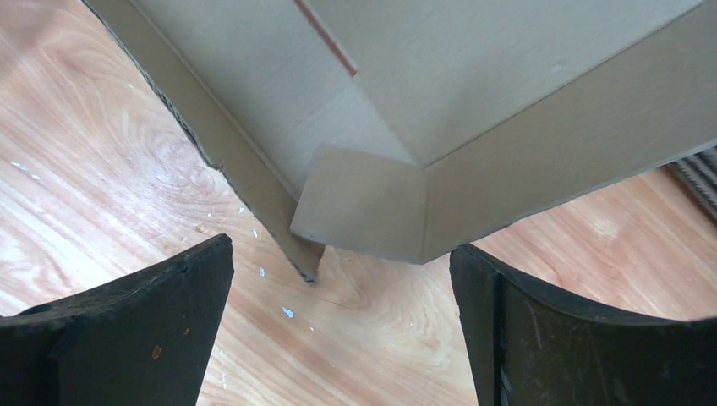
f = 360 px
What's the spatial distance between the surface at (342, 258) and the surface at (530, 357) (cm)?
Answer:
My estimate is 12.8 centimetres.
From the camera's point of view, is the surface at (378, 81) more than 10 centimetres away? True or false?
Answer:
True.
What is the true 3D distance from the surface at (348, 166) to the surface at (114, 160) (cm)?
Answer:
Looks like 11.6 centimetres.
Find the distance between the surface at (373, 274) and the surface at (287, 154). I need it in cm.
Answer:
Roughly 8.0 centimetres.
